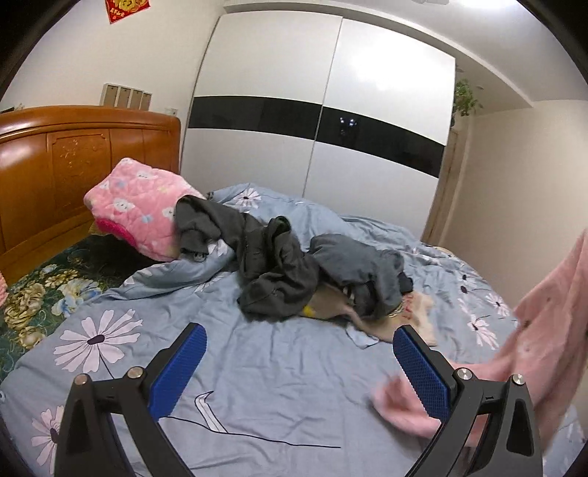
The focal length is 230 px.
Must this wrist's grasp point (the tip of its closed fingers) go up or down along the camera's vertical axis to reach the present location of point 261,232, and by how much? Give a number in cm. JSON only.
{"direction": "up", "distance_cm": 9.1}

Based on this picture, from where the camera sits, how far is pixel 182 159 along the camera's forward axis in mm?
1572

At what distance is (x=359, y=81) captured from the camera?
48.14 inches

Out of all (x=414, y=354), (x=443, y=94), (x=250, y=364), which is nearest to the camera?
(x=414, y=354)

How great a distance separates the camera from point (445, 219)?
2.663 metres

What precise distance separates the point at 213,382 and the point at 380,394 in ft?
1.002

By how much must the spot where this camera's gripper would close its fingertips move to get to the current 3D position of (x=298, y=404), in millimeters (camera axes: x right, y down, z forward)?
(6, 235, 208)

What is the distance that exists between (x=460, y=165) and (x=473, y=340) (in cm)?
291.6

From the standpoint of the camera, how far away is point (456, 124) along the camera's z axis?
7.216 ft

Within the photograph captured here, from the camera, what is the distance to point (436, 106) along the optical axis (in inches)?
47.16

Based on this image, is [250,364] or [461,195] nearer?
[250,364]

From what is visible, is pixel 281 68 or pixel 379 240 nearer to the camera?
pixel 379 240

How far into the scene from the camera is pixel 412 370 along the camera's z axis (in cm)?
8.5

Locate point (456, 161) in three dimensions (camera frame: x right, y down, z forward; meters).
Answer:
(2.275, -1.307, 2.382)

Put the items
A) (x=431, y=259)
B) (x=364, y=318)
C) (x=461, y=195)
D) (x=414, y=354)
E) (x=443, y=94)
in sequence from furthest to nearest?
(x=461, y=195) > (x=443, y=94) > (x=431, y=259) > (x=364, y=318) > (x=414, y=354)

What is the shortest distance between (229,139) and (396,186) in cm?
129.8

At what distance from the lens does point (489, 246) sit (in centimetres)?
175.9

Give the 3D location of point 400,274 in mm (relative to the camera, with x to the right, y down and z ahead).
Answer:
(330, 64, 655)

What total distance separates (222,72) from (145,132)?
0.842 metres

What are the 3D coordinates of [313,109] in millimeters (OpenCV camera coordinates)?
(126, -1027, 1356)

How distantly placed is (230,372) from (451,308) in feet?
2.234

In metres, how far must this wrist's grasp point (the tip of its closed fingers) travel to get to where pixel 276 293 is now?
0.394

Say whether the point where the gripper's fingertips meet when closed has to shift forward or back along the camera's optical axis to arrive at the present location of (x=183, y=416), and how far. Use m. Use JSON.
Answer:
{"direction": "forward", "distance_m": 0.139}

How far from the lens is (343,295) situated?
533 mm

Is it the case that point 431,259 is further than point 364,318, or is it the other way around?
point 431,259

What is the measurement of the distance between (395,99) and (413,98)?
156mm

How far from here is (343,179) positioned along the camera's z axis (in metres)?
1.539
